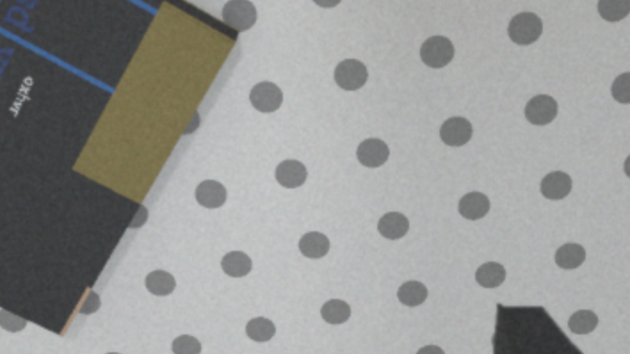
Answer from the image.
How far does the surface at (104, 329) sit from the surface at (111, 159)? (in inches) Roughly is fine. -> 3 inches.
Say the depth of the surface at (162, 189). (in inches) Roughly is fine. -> 13 inches.
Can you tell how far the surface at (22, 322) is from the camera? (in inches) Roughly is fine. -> 14 inches.
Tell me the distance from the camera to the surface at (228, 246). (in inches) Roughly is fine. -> 14 inches.
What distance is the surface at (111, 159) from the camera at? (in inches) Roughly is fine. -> 12 inches.
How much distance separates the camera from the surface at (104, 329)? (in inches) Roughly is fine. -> 14 inches.
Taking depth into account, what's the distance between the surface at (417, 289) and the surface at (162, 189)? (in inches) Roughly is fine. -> 4 inches.
